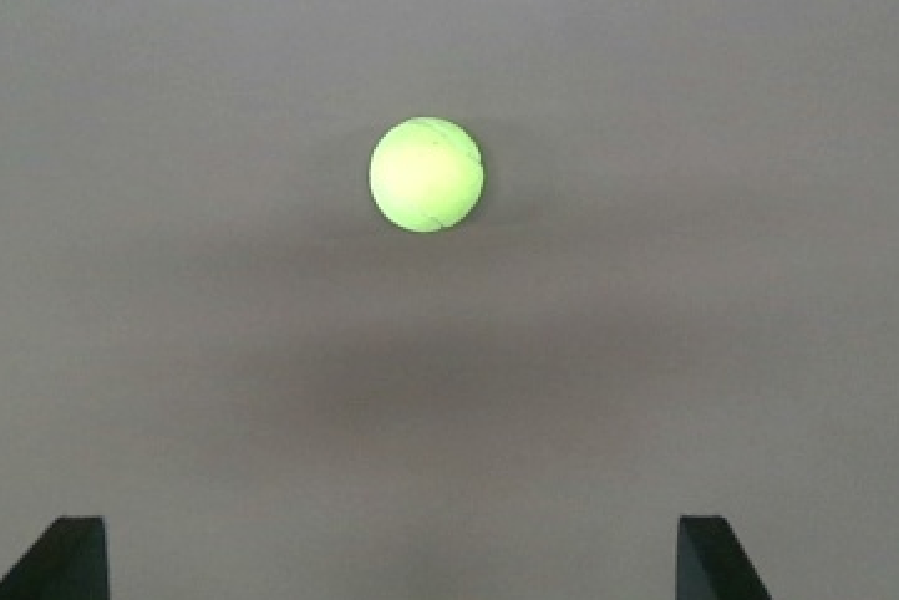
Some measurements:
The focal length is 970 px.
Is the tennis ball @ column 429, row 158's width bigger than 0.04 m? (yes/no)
Yes.
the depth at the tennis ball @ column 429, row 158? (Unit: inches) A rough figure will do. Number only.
21
